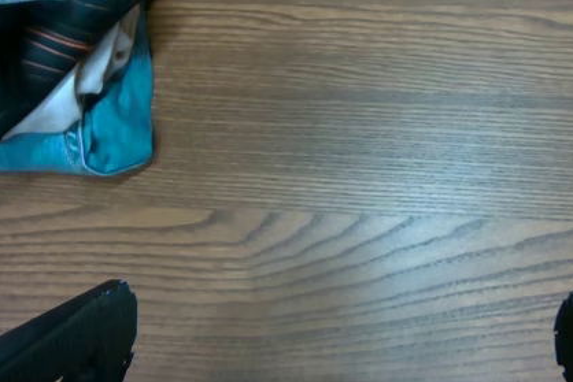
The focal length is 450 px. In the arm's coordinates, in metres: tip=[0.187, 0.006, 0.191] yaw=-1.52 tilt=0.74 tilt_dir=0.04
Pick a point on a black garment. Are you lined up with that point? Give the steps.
Black garment: at (39, 36)
Going straight down, the gripper lands at: (345, 289)
Offset right in the picture ≈ -0.166 m
Offset up in the picture ≈ 0.130 m
Picture right, in the arm's axes = (cos(yaw), sin(yaw)) = (cos(-1.52), sin(-1.52)) = (0.051, -0.999)
Picture up, in the arm's axes = (-sin(yaw), cos(yaw)) = (0.999, 0.051)
Move = offset right × picture right + offset up × picture up = -0.166 × (0.051, -0.999) + 0.130 × (0.999, 0.051) = (0.121, 0.172) m
Goal = tip + move = (0.187, 0.006) + (0.121, 0.172) = (0.308, 0.178) m
Distance to move = √(0.121² + 0.172²) = 0.210 m
Lined up (within 0.02 m)? 0.210 ≥ 0.02, so no
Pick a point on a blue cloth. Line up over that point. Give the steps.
Blue cloth: at (106, 145)
Going straight down, the gripper lands at: (345, 289)
Offset right in the picture ≈ -0.155 m
Offset up in the picture ≈ 0.087 m
Picture right, in the arm's axes = (cos(yaw), sin(yaw)) = (cos(-1.52), sin(-1.52)) = (0.051, -0.999)
Picture up, in the arm's axes = (-sin(yaw), cos(yaw)) = (0.999, 0.051)
Move = offset right × picture right + offset up × picture up = -0.155 × (0.051, -0.999) + 0.087 × (0.999, 0.051) = (0.079, 0.159) m
Goal = tip + move = (0.187, 0.006) + (0.079, 0.159) = (0.266, 0.165) m
Distance to move = √(0.079² + 0.159²) = 0.178 m
Lined up to begin with (within 0.02 m)? 0.178 ≥ 0.02, so no
